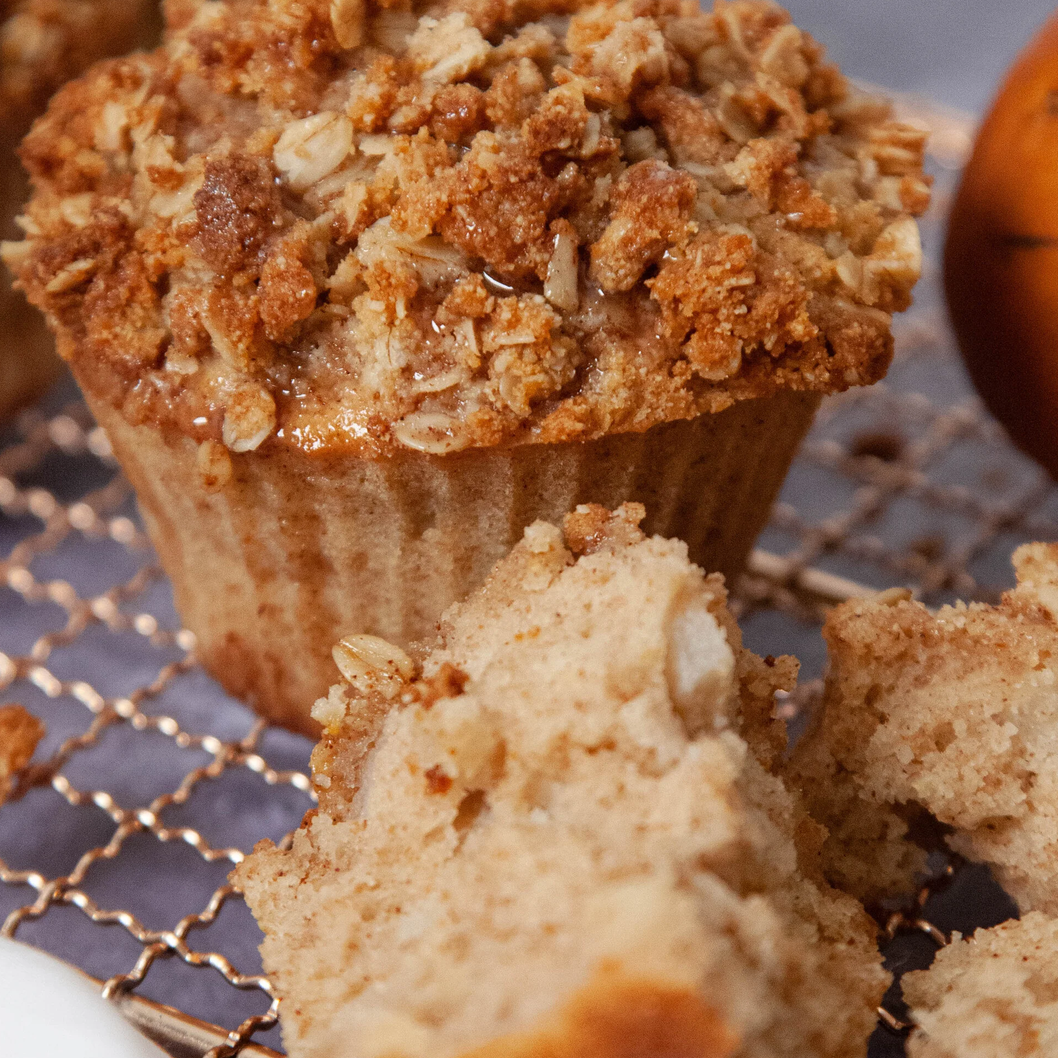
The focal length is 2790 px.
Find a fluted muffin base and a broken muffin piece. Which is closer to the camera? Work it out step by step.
Fluted muffin base: at (418, 528), depth ≈ 25.0 cm
Broken muffin piece: at (566, 907), depth ≈ 20.1 cm
Comparison: 20.1 < 25.0
Answer: broken muffin piece
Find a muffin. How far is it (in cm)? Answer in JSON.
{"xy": [453, 273], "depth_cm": 23.6}
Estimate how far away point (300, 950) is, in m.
0.22
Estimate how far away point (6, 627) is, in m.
0.29
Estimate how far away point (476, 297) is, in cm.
23.3
